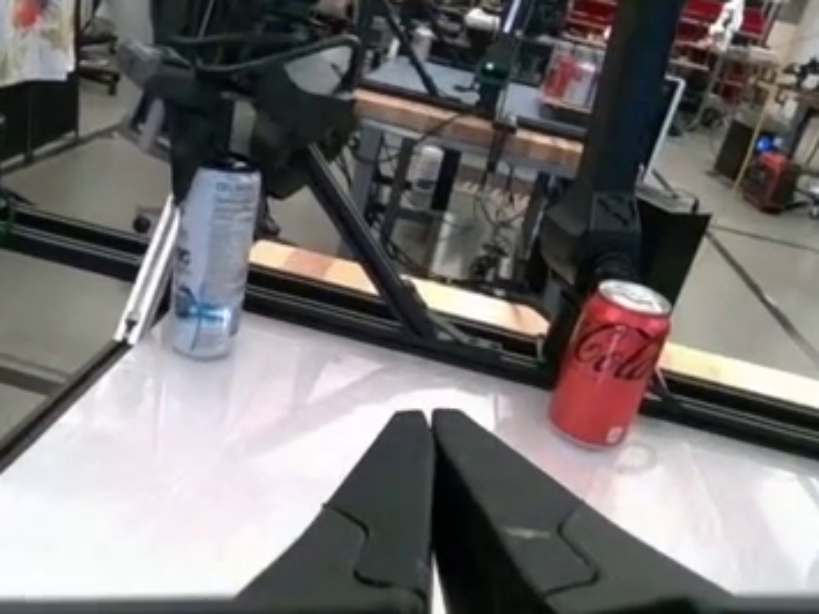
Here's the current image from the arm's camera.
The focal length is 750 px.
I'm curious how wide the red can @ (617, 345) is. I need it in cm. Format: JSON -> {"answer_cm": 6.6}
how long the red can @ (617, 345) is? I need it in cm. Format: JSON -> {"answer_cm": 13.3}
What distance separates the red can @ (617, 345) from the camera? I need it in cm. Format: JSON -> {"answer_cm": 56.4}
